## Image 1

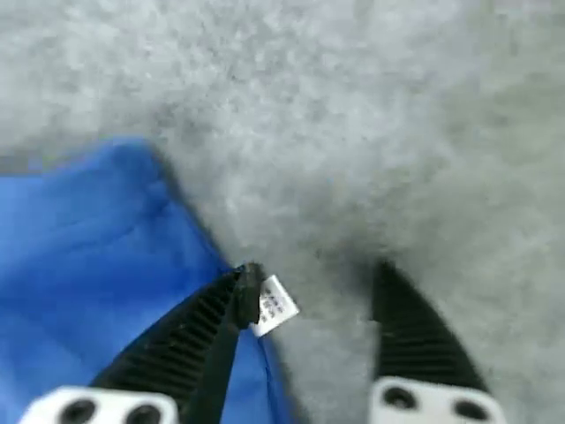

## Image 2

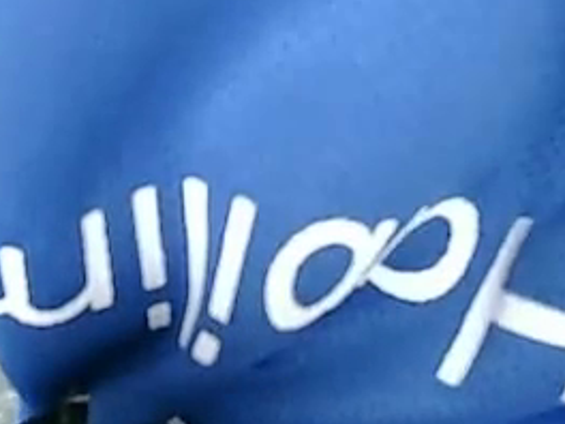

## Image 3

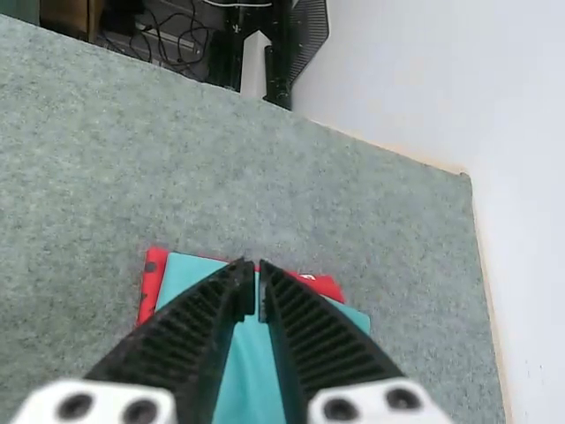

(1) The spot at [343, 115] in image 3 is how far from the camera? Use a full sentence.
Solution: The z-distance from the camera to the spot at [343, 115] in image 3 is 0.892m.
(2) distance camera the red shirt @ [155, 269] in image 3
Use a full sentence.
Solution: The z-distance from the camera to the red shirt @ [155, 269] in image 3 is 0.318m.
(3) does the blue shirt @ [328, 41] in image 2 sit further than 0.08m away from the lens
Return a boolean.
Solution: True
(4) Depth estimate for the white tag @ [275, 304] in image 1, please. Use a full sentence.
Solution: In camera coordinates, the white tag @ [275, 304] in image 1 has a depth of 0.126m.
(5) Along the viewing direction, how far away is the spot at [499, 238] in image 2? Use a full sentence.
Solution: Looking through the camera, the spot at [499, 238] in image 2 is about 0.113m away.
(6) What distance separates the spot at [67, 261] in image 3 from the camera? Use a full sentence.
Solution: The spot at [67, 261] in image 3 appears at a camera distance of 0.306m.
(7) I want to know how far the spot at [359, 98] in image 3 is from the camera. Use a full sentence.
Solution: The distance between the camera and the spot at [359, 98] in image 3 comes out to 0.840m.
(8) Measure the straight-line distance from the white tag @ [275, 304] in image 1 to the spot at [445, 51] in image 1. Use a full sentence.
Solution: The straight-line distance between the white tag @ [275, 304] in image 1 and the spot at [445, 51] in image 1 is 0.085m.
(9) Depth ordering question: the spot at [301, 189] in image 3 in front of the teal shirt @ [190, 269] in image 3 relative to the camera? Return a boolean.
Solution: False
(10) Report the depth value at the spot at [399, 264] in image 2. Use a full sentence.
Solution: Judging by eye, the spot at [399, 264] in image 2 is 0.113m from the camera.
